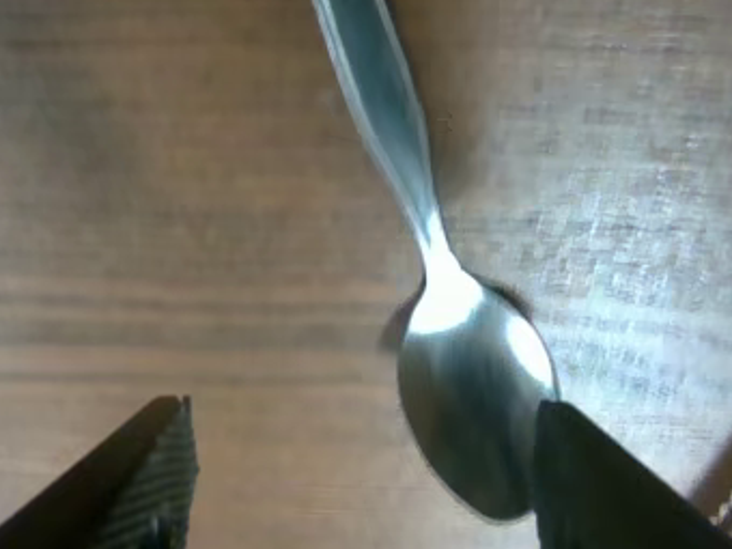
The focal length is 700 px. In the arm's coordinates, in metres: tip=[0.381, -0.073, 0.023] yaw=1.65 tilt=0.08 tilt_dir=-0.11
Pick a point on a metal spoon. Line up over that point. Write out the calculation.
Metal spoon: at (425, 298)
Going straight down, the gripper lands at: (358, 288)
Error right in the picture: about 0.011 m
Error up in the picture: about -0.002 m
Picture right, in the arm's axes = (cos(yaw), sin(yaw)) = (cos(1.65), sin(1.65)) = (-0.079, 0.997)
Picture up, in the arm's axes = (-sin(yaw), cos(yaw)) = (-0.997, -0.079)
Move = error right * picture right + error up * picture up = 0.011 * (-0.079, 0.997) + (-0.002) * (-0.997, -0.079) = (0.001, 0.011) m
Target = tip + move = (0.381, -0.073) + (0.001, 0.011) = (0.382, -0.062) m
Distance to move = sqrt(0.001^2 + 0.011^2) = 0.011 m
Lined up already (within 0.02 m)? 0.011 < 0.02, so yes
